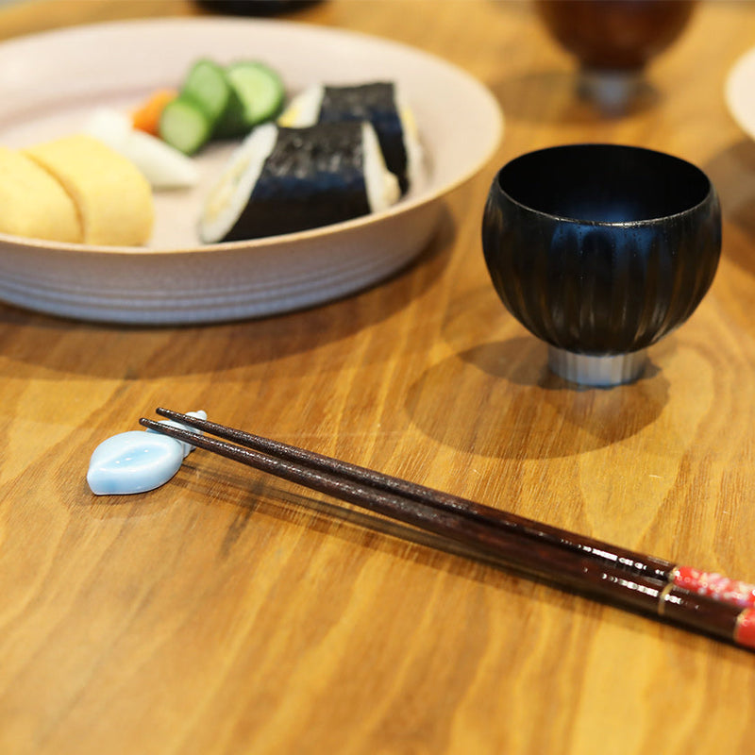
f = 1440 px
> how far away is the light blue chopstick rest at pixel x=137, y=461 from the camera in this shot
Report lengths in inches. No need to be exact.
About 16 inches.
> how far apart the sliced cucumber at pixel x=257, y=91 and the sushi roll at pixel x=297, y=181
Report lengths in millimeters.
About 147 millimeters.
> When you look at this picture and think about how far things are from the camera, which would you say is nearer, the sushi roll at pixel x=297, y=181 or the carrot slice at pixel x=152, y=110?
The sushi roll.
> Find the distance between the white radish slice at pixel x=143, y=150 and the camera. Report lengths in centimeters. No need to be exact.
About 56 centimeters.
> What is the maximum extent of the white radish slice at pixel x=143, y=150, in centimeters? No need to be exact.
About 5 centimeters.
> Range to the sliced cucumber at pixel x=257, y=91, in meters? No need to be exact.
About 0.63 meters.
